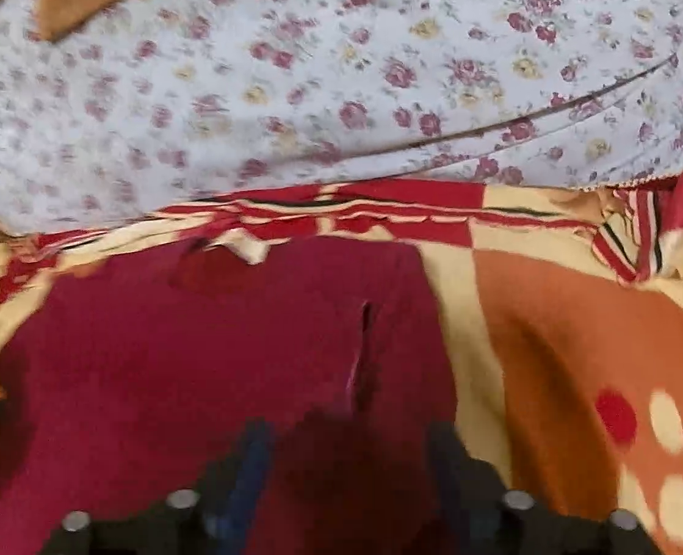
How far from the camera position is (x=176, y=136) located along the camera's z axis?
1.210 ft

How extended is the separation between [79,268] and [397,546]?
458mm

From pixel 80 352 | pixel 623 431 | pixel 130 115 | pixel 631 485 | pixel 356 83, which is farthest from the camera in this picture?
pixel 130 115

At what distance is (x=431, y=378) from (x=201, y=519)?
0.14m

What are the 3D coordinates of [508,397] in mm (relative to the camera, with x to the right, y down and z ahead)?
(85, 59, 169)

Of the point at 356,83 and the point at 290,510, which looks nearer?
the point at 290,510

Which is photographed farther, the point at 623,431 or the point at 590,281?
the point at 590,281

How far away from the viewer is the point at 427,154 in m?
0.33

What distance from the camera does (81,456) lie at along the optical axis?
0.18 m

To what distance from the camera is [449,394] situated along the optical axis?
0.583ft

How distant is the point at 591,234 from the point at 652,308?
0.08 metres

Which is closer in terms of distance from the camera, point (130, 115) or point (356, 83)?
point (356, 83)

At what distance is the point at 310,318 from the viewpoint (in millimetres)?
226

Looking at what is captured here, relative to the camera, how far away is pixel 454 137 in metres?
0.32

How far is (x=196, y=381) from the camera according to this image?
210 mm

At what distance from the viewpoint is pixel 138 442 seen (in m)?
0.18

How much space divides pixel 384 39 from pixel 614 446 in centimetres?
36.5

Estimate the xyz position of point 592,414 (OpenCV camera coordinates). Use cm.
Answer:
(12.6, 6.4, 14.7)

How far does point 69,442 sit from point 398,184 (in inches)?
13.61

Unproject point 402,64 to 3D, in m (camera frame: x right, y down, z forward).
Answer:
(0.055, -0.200, 0.305)

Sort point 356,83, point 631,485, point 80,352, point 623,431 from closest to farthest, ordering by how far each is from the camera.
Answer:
1. point 631,485
2. point 623,431
3. point 80,352
4. point 356,83

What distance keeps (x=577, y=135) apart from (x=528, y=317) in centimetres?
21.0

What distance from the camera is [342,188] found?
344 millimetres
